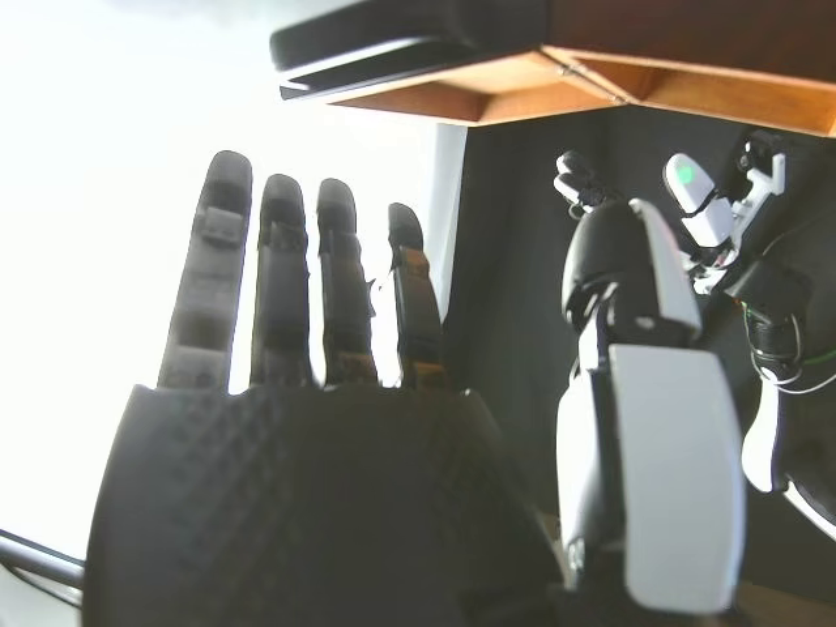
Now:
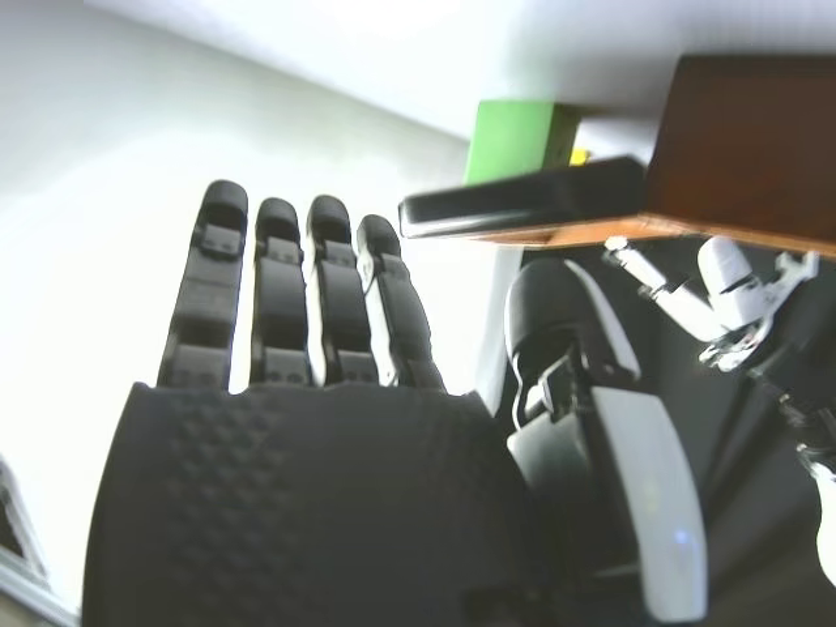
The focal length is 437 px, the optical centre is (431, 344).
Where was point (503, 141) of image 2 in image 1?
out of view
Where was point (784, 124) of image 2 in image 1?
out of view
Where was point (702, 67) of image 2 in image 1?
out of view
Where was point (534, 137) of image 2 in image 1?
out of view
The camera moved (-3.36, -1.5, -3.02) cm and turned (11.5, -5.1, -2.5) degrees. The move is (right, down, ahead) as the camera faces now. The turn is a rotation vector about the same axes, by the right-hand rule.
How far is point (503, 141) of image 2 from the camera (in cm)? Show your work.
In image 1: out of view, so can't triangulate
Depth by eye: about 31.5 cm
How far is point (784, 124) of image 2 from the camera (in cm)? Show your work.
In image 1: out of view, so can't triangulate
Depth by eye: about 16.8 cm
